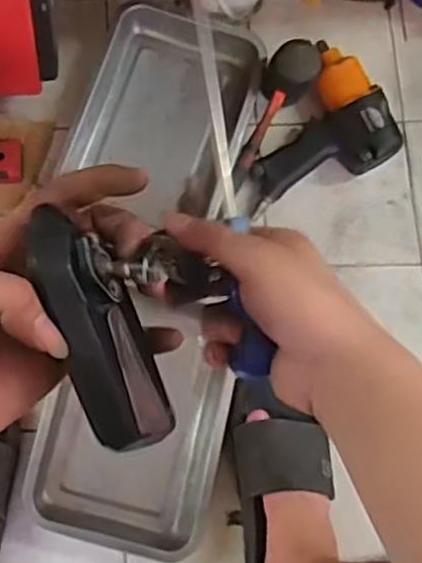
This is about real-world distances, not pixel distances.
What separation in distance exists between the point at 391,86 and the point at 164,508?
2.153ft

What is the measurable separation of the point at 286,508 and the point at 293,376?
0.428 meters

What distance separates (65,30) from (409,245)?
1.848ft

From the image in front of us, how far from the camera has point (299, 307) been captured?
352 mm

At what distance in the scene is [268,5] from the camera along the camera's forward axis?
99.9cm

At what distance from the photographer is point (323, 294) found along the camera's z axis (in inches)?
13.79

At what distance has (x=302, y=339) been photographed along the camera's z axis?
0.355 metres

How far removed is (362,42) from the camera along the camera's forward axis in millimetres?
1016

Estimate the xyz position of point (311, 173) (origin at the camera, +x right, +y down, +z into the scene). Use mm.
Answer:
(132, -148, 964)

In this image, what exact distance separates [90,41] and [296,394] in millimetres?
764

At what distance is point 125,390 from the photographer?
32.0 centimetres

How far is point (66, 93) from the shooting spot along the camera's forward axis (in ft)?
3.008

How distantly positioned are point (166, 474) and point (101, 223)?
56.7 centimetres

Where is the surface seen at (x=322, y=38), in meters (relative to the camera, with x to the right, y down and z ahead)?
(0.153, -0.347, 1.004)

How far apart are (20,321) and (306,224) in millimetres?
692

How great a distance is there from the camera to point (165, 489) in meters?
0.836

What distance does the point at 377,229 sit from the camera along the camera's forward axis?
95.6 cm

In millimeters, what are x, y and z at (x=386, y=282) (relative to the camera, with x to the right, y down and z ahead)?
(220, 1, 931)
